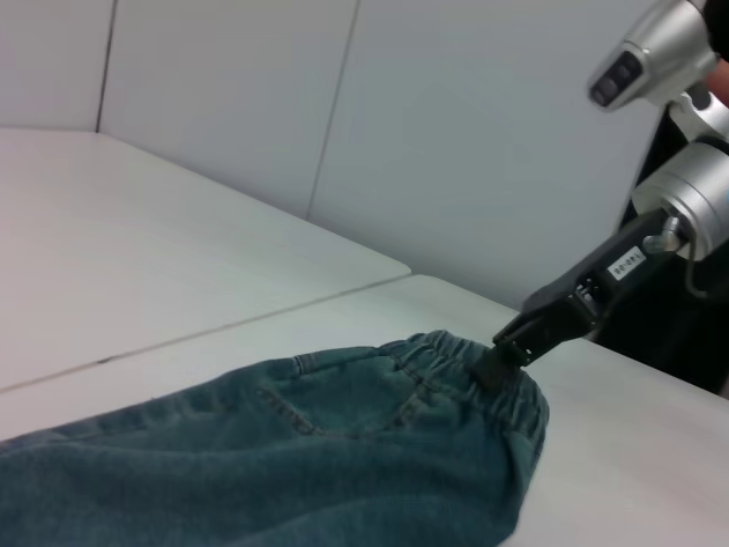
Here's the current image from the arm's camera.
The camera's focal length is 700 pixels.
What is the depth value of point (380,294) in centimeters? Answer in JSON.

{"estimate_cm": 73.8}

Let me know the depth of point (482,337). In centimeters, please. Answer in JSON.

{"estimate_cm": 69.6}

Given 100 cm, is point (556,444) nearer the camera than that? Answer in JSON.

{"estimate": true}

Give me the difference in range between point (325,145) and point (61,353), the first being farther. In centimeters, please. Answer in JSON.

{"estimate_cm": 49.2}

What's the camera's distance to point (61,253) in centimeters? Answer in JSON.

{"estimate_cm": 60.9}

